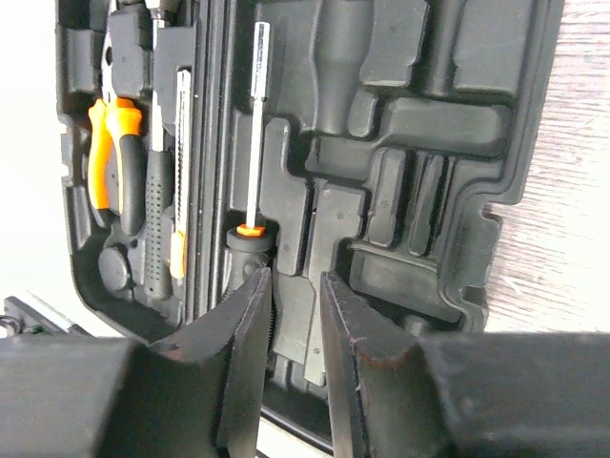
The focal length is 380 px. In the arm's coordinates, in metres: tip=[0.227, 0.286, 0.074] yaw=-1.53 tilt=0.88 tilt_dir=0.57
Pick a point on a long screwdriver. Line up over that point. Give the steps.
Long screwdriver: pixel (249, 240)
Going straight down, the gripper lands at: (335, 261)
Error right in the image ≈ -0.046 m
Error up in the image ≈ 0.008 m
Image right, in the arm's axes = (cos(yaw), sin(yaw)) = (cos(-1.53), sin(-1.53)) = (0.041, -0.999)
Image up, in the arm's axes = (-sin(yaw), cos(yaw)) = (0.999, 0.041)
Move = error right * image right + error up * image up = -0.046 * (0.041, -0.999) + 0.008 * (0.999, 0.041) = (0.006, 0.046) m
New position = tip + move = (0.227, 0.286) + (0.006, 0.046) = (0.233, 0.332) m
Length of the move = sqrt(0.006^2 + 0.046^2) = 0.046 m
Lined up to begin with (within 0.02 m)? 0.046 >= 0.02, so no
